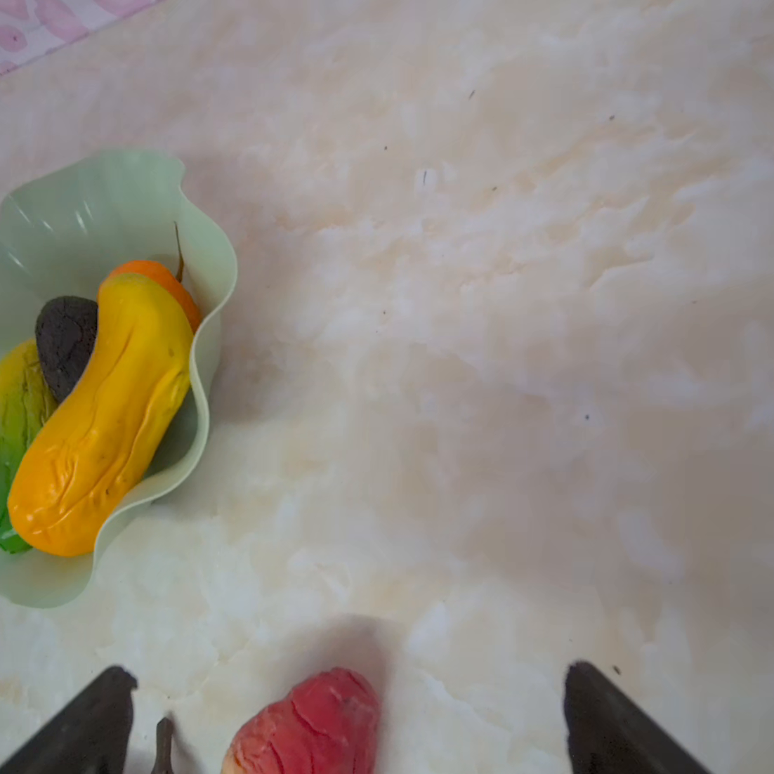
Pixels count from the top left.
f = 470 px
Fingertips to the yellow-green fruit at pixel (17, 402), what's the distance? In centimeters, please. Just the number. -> 24
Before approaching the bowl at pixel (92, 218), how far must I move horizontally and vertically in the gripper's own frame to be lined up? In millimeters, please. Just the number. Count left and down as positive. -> (+146, -62)
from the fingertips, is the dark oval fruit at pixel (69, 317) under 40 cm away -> Yes
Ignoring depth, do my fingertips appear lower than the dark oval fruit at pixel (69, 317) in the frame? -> Yes
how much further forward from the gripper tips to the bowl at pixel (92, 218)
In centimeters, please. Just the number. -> 24
